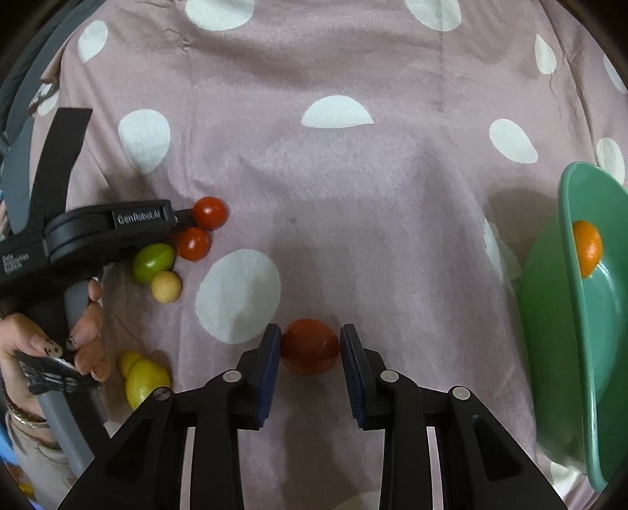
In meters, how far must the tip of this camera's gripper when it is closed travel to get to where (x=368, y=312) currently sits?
0.036

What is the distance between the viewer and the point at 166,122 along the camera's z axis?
0.573 ft

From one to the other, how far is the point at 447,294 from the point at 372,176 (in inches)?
3.87

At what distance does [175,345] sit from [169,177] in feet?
0.498

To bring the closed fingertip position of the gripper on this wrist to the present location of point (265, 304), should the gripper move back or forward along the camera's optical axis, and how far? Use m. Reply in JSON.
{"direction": "forward", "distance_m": 0.030}

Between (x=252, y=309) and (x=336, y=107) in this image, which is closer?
(x=252, y=309)

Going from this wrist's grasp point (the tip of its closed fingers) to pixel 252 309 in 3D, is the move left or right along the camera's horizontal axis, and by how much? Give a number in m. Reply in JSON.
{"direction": "left", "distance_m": 0.042}

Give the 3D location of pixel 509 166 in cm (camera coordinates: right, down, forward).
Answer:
(19.9, -10.3, 16.8)

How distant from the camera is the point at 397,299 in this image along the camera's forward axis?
13.8 cm

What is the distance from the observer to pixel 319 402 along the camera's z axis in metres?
0.122

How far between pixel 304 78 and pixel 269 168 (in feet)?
0.348

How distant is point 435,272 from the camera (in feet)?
0.426

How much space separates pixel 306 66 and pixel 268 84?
0.139 feet

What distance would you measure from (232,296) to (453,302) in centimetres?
14.4

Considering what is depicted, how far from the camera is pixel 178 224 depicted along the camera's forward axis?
169mm

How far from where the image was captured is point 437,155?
0.144m

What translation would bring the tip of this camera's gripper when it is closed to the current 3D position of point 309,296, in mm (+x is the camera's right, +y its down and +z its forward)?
(-4, -18, 25)

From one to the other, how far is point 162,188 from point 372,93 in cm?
22.7

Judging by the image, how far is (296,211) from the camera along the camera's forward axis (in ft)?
0.607

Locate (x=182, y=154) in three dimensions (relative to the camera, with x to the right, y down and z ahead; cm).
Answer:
(-12.2, -10.7, 18.6)

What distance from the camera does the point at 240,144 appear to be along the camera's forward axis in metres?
0.184

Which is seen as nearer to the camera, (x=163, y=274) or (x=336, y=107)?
(x=163, y=274)

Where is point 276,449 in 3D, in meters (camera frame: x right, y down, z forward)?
(-0.021, 0.106, 0.111)

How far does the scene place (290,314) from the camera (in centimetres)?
15.2
